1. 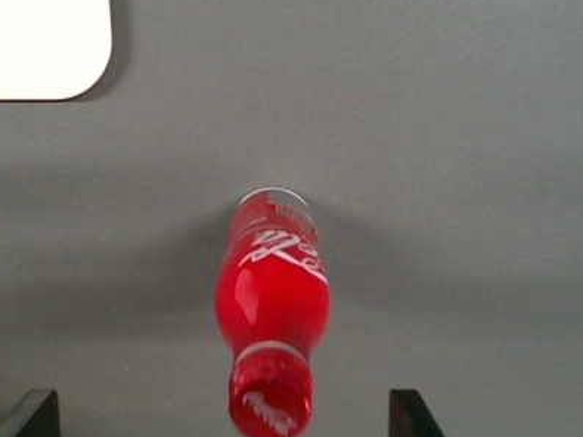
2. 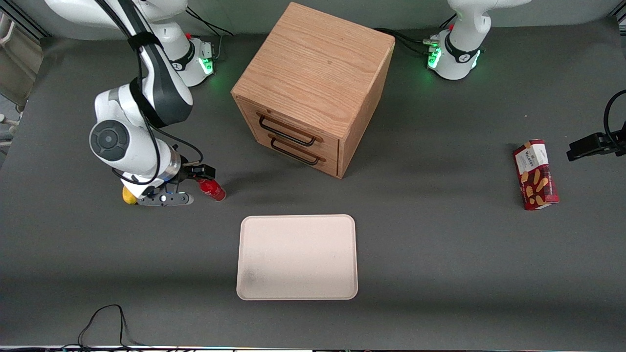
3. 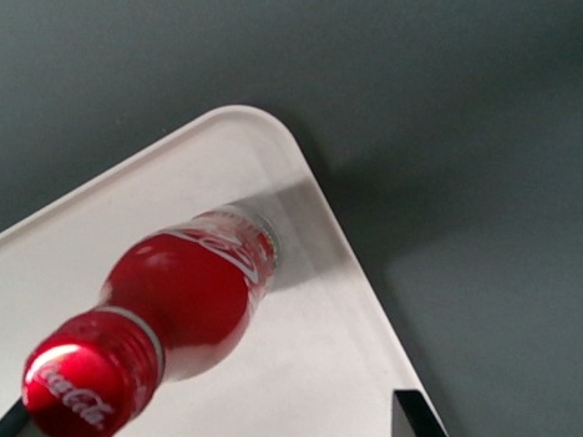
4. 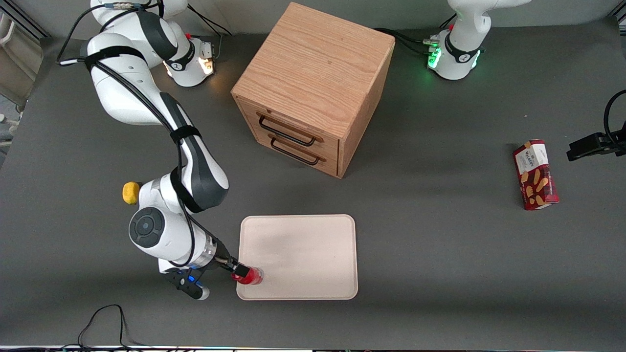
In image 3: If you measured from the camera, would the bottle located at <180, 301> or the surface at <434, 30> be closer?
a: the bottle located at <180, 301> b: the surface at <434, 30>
a
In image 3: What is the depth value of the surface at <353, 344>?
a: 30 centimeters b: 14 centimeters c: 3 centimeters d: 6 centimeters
a
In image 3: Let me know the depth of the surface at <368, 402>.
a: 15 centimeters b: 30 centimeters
b
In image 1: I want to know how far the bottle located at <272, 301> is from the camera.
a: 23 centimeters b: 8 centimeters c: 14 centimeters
a
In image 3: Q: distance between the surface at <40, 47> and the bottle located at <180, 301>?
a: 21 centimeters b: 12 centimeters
a
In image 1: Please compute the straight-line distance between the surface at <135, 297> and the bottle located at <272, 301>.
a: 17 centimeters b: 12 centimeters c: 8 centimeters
a
